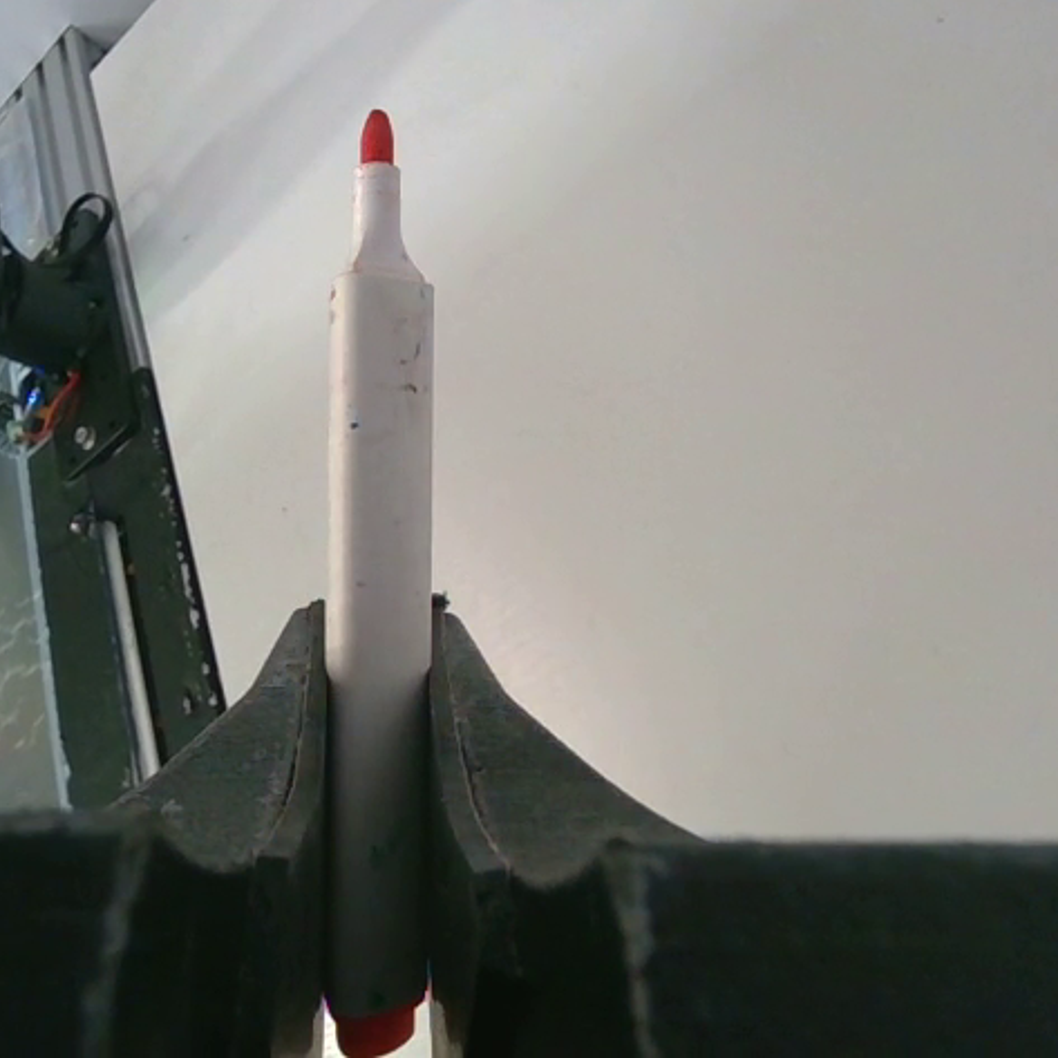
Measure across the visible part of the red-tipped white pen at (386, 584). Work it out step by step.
True size ≈ 1.1 cm
Endpoints: (330, 584), (430, 585)
Size in the image = √((430 − 330)² + (585 − 584)²) = 100 px
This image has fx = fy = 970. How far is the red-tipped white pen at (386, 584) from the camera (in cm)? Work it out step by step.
Distance = focal length × true size ÷ size in the image = 970 × 1.1 ÷ 100 = 10.7 cm
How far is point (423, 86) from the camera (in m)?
0.506
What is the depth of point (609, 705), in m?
0.361
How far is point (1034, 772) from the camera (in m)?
0.277
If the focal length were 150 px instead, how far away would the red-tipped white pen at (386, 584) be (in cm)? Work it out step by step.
Distance = focal length × true size ÷ size in the image = 150 × 1.1 ÷ 100 = 1.6 cm
